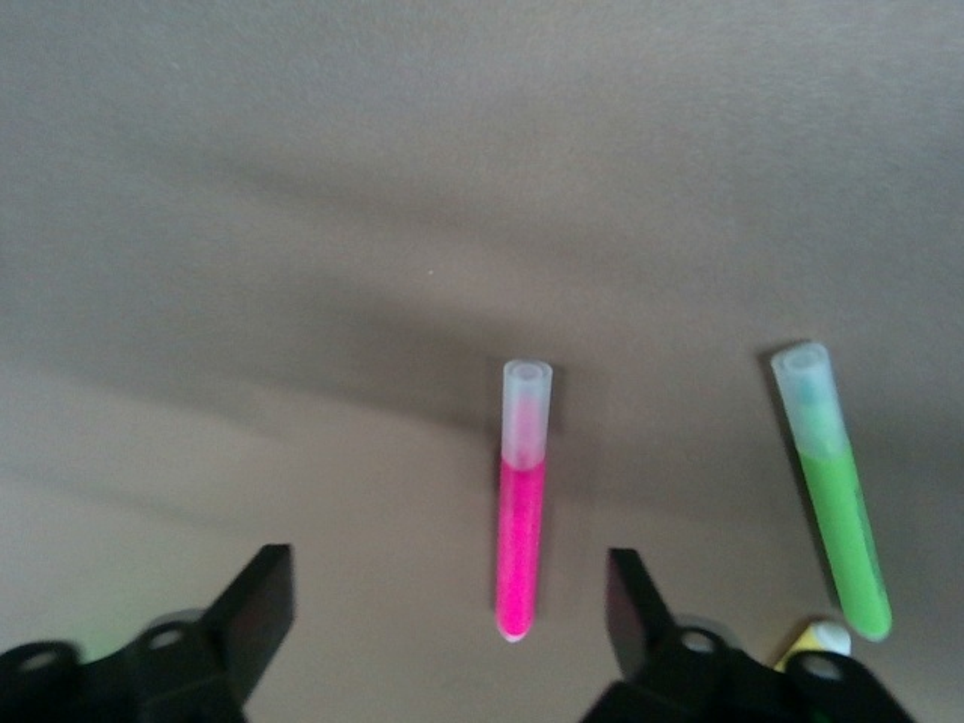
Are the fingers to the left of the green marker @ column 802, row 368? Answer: Yes.
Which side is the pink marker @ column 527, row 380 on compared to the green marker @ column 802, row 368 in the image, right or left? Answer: Left.
